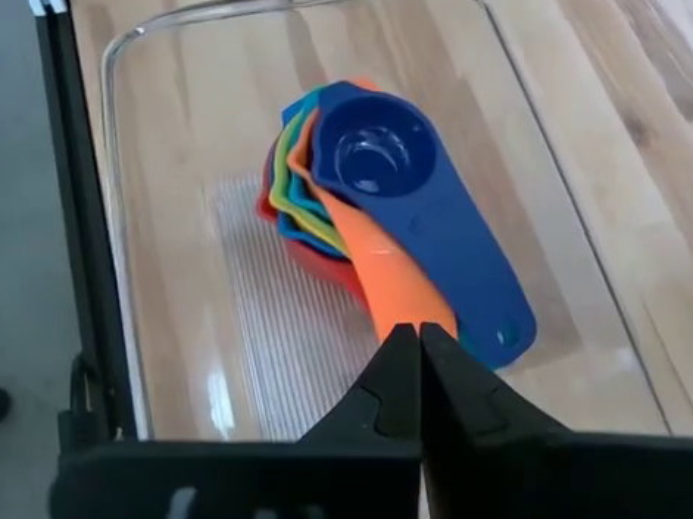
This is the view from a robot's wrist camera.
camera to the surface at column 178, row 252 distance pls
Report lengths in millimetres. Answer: around 264 mm
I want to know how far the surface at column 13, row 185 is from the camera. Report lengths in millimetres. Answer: around 1037 mm
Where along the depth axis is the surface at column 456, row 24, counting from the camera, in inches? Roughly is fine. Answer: around 13 in
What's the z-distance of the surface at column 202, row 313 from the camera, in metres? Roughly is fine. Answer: around 0.25 m
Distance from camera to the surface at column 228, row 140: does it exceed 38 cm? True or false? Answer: false
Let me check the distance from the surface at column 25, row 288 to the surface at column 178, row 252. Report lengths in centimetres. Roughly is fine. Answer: around 87 cm
